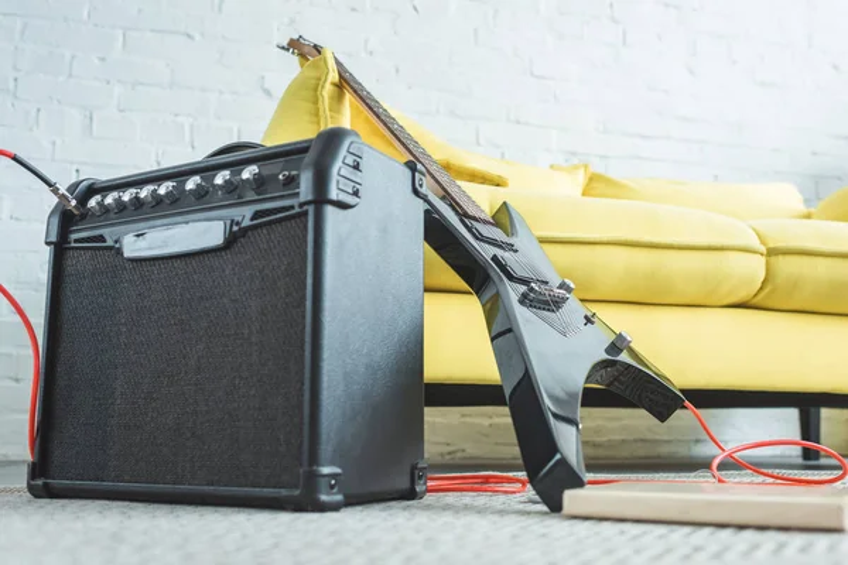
is the amplifier metal grille cloth at (180, 365) thinner than 2 ft across
(Y/N)
Answer:
Y.
